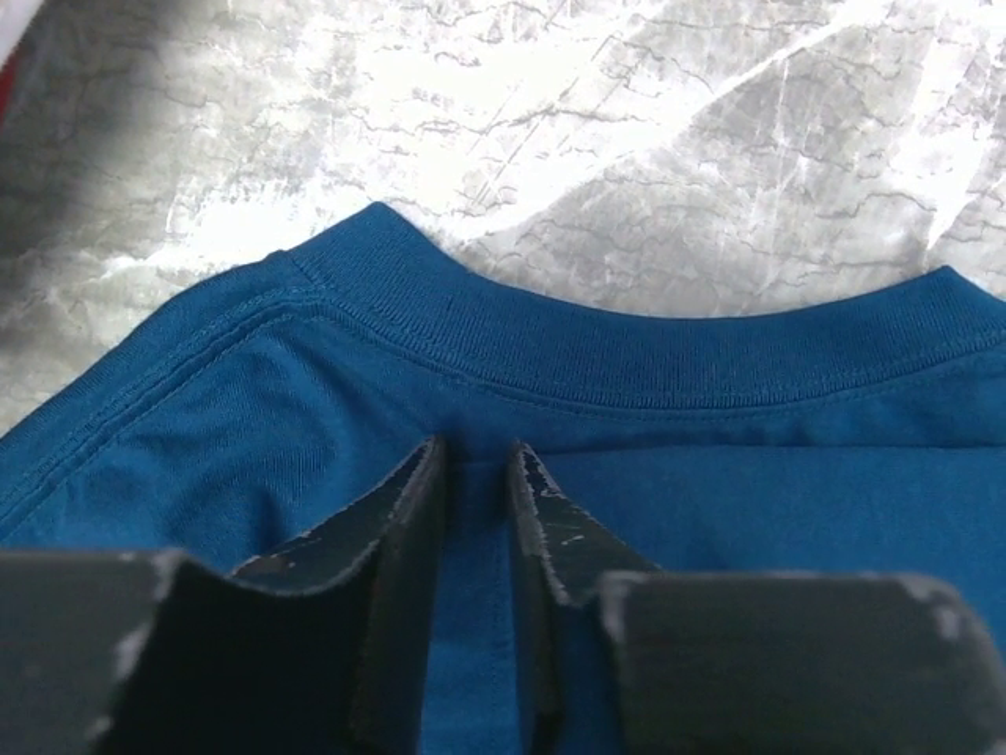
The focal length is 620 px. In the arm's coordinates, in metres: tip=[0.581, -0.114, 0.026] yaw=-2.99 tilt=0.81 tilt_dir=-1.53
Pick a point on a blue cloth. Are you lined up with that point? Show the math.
Blue cloth: at (829, 436)
Where the gripper would land if it went straight down: (475, 452)
Gap right in the image ≈ 0.090 m
Gap up in the image ≈ 0.004 m
Image right, in the arm's axes = (cos(yaw), sin(yaw)) = (cos(-2.99), sin(-2.99)) = (-0.989, -0.151)
Image up, in the arm's axes = (-sin(yaw), cos(yaw)) = (0.151, -0.989)
Move = gap right × image right + gap up × image up = 0.090 × (-0.989, -0.151) + 0.004 × (0.151, -0.989) = (-0.088, -0.018) m
Target = tip + move = (0.581, -0.114) + (-0.088, -0.018) = (0.493, -0.132) m
Length of the move = √((-0.088)² + (-0.018)²) = 0.090 m
Lined up (within 0.02 m)? 0.090 ≥ 0.02, so no
